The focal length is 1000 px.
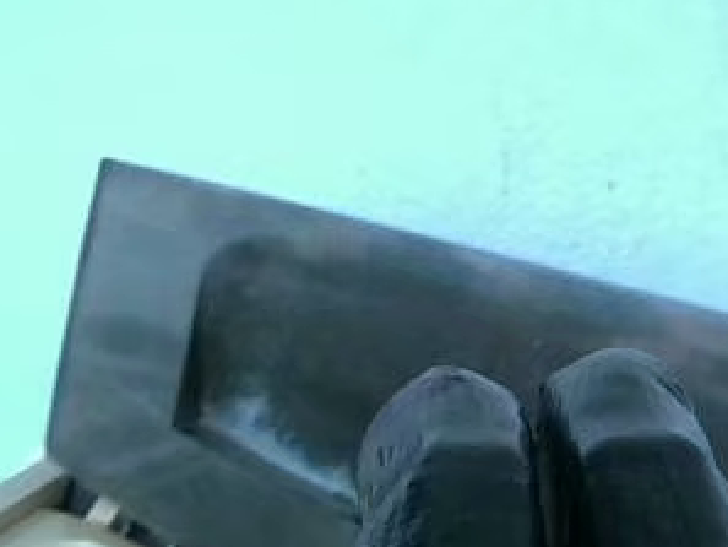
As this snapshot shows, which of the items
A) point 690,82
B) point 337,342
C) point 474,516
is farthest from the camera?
point 690,82

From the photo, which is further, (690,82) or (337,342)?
(690,82)

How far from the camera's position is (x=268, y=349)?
42.3 cm

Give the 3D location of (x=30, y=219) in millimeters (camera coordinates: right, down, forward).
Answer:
(-198, -31, 617)

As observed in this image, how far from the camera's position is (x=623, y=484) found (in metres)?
0.07

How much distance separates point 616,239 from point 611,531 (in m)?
0.48

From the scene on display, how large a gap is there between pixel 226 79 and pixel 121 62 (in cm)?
6.5

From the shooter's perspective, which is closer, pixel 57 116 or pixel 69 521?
pixel 69 521

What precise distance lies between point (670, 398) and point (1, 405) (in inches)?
24.08

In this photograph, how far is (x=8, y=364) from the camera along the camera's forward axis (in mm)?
634

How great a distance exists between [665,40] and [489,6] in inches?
3.77

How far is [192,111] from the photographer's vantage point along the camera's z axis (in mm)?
583

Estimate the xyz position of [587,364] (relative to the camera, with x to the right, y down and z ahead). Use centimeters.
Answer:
(2.2, 0.9, 9.4)

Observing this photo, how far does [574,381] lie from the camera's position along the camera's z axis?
89mm

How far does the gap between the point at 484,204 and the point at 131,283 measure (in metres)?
0.20

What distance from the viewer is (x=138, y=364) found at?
1.418 feet

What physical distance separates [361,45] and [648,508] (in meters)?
0.51

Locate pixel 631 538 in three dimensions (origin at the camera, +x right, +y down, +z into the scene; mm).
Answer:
(18, 18, 64)

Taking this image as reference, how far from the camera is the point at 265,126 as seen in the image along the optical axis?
57.2 cm

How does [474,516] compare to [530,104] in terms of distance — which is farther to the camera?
[530,104]

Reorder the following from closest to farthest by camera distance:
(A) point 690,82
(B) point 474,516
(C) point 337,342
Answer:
1. (B) point 474,516
2. (C) point 337,342
3. (A) point 690,82

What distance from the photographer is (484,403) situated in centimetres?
8.4

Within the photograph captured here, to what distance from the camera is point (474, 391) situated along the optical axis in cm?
8.7
